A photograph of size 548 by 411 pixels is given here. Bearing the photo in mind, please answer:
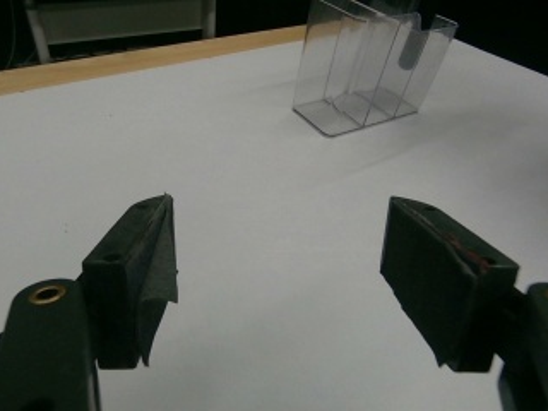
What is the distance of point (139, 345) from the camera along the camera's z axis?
7.2 cm

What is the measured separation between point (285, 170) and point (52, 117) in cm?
20.3

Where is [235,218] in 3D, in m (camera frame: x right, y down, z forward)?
(-0.026, 0.009, 0.248)

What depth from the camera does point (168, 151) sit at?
0.950ft

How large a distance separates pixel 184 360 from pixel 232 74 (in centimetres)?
31.9

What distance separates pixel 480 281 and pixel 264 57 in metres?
0.434

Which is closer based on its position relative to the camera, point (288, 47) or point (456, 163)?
point (456, 163)

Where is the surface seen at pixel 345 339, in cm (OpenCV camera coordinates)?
(3.6, 7.0, 19.6)

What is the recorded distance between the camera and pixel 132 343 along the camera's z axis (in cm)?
7.0

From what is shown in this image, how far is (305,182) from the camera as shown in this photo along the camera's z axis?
0.287 metres

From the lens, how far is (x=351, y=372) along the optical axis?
184 millimetres

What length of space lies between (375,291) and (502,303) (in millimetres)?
155

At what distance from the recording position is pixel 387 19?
28.1 cm

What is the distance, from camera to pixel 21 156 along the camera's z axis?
0.853 ft

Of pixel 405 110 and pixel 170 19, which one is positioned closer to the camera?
pixel 405 110

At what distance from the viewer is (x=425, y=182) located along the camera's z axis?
1.017 ft

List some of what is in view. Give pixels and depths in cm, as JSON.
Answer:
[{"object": "holder", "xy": [367, 77], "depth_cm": 31.2}]

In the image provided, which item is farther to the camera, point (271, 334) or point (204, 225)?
point (204, 225)
